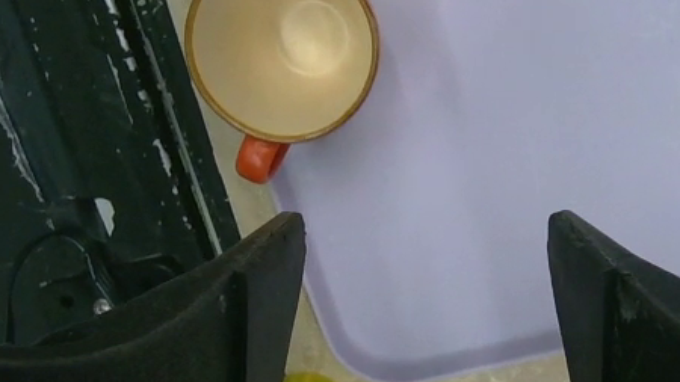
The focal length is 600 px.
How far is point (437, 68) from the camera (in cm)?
25.2
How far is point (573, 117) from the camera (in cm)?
25.6
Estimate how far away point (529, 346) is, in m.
0.283
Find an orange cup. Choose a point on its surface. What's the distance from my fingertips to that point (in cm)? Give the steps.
Where the fingertips would meet: at (425, 222), depth ≈ 15.0 cm
Orange cup: at (280, 23), depth ≈ 23.9 cm
Forward = object depth - fingertip depth = 23.9 - 15.0 = 8.9 cm
Right of the fingertips ≈ -5.9 cm
Down from the fingertips ≈ -7.0 cm
Straight-line distance = sqrt(forward^2 + right^2 + down^2) = sqrt(8.9^2 + (-5.9)^2 + (-7.0)^2) = 12.8 cm
